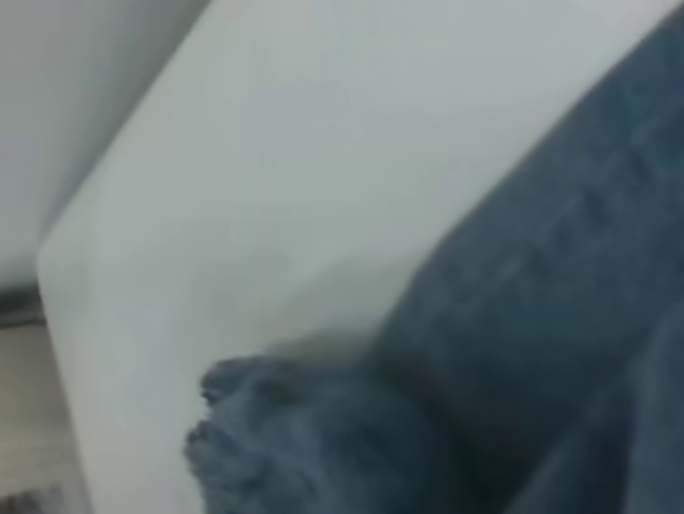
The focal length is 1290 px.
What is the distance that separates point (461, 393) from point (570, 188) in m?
0.082

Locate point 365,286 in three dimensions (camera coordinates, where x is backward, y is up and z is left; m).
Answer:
(-0.425, -0.010, -0.008)

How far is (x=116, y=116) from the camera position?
2.250 feet

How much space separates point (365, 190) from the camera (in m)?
0.410

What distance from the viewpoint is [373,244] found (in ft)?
1.355

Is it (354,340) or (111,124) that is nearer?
(354,340)

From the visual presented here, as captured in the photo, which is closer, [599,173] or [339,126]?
[599,173]

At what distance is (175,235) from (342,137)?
21.3 centimetres

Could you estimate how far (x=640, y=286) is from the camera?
0.283 metres

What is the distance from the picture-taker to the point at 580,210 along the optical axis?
295mm

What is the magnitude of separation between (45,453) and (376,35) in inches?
29.15

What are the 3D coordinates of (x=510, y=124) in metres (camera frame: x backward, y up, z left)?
(-0.326, 0.033, -0.042)

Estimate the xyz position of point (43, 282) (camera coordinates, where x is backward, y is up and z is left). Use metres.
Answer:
(-0.959, -0.019, 0.222)

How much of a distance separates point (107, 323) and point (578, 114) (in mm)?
539

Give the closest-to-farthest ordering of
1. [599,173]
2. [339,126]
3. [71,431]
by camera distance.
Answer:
1. [599,173]
2. [339,126]
3. [71,431]

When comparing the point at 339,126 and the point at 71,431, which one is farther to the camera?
the point at 71,431

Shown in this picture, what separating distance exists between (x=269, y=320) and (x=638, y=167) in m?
0.263

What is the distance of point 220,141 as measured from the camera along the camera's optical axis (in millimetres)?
528

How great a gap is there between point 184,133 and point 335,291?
0.153 m

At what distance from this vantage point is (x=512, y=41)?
1.047ft

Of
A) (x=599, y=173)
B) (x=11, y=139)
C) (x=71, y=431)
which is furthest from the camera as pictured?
(x=71, y=431)

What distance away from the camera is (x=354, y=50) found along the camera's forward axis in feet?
1.306

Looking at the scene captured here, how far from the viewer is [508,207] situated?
1.061ft
